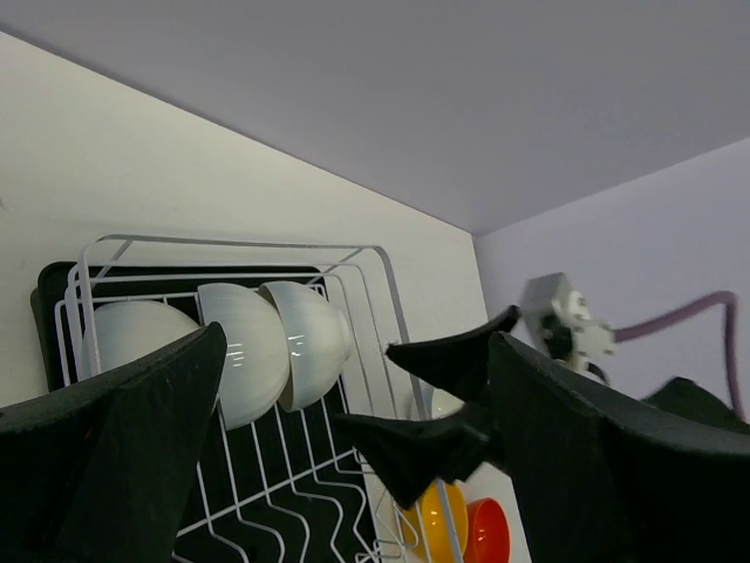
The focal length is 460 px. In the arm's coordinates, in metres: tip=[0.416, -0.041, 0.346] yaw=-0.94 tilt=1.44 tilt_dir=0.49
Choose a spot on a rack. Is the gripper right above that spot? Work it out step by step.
Rack: pixel (238, 521)
Where the gripper would land: (38, 443)
Offset right in the picture ≈ 0.153 m
Offset up in the picture ≈ -0.048 m
Picture right, in the arm's axes = (cos(yaw), sin(yaw)) = (cos(-0.94), sin(-0.94)) = (0.590, -0.808)
Picture up, in the arm's axes = (-sin(yaw), cos(yaw)) = (0.808, 0.590)
Move = offset right × picture right + offset up × picture up = 0.153 × (0.590, -0.808) + (-0.048) × (0.808, 0.590) = (0.051, -0.152) m
Goal = tip + move = (0.416, -0.041) + (0.051, -0.152) = (0.467, -0.193) m
Distance to move = √(0.051² + (-0.152)²) = 0.160 m
Lined up (within 0.02 m)? 0.160 ≥ 0.02, so no
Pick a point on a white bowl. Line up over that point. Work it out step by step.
White bowl: pixel (319, 333)
Where the gripper would land: (38, 443)
Offset right in the picture ≈ 0.136 m
Offset up in the picture ≈ 0.093 m
Picture right, in the arm's axes = (cos(yaw), sin(yaw)) = (cos(-0.94), sin(-0.94)) = (0.590, -0.808)
Picture up, in the arm's axes = (-sin(yaw), cos(yaw)) = (0.808, 0.590)
Move = offset right × picture right + offset up × picture up = 0.136 × (0.590, -0.808) + 0.093 × (0.808, 0.590) = (0.155, -0.055) m
Goal = tip + move = (0.416, -0.041) + (0.155, -0.055) = (0.571, -0.096) m
Distance to move = √(0.155² + (-0.055)²) = 0.164 m
Lined up to begin with (within 0.02 m)? 0.164 ≥ 0.02, so no
